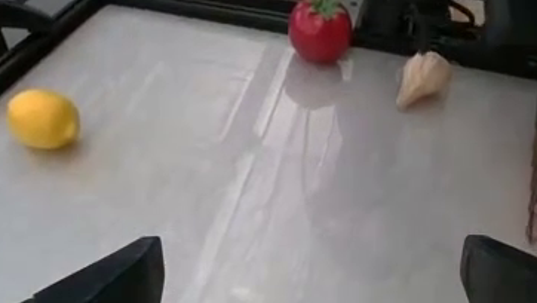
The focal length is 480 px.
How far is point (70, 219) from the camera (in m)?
0.38
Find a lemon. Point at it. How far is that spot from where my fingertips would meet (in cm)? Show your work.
Where the fingertips would meet: at (313, 260), depth ≈ 11.0 cm
Lemon: at (42, 110), depth ≈ 40.4 cm
Forward = object depth − fingertip depth = 40.4 − 11.0 = 29.4 cm
Right of the fingertips ≈ -20.1 cm
Down from the fingertips ≈ -7.5 cm
Straight-line distance = √(forward² + right² + down²) = √(29.4² + (-20.1)² + (-7.5)²) = 36.4 cm
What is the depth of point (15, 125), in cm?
40.8
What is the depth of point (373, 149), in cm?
44.5
